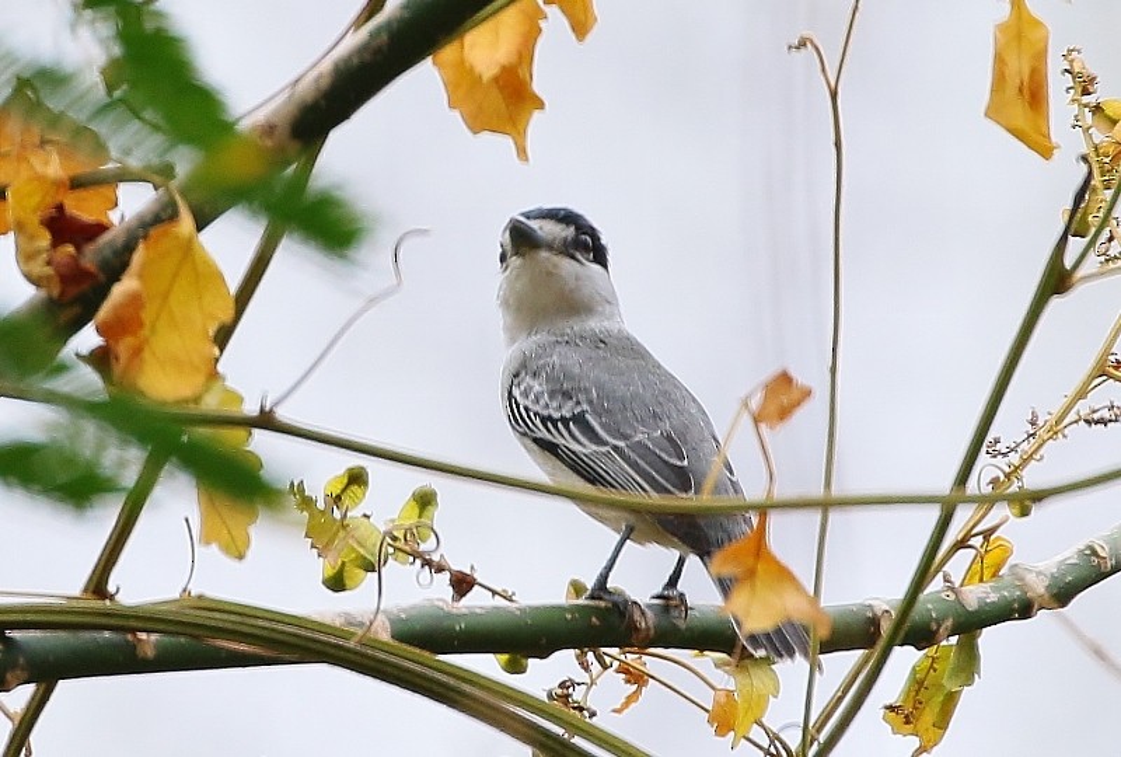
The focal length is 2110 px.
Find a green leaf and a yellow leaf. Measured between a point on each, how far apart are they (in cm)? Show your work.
Green leaf: pixel (182, 446), depth ≈ 45.3 cm
Yellow leaf: pixel (166, 314), depth ≈ 53.4 cm
Gap across the image ≈ 3.6 cm
Depth gap = 53.4 − 45.3 = 8.1 cm
Distance = √(gap across the image² + depth gap²) = √(3.6² + 8.1²) = 8.9 cm
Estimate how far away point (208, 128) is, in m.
0.439
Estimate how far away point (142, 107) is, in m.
0.439
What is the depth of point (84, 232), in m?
0.556
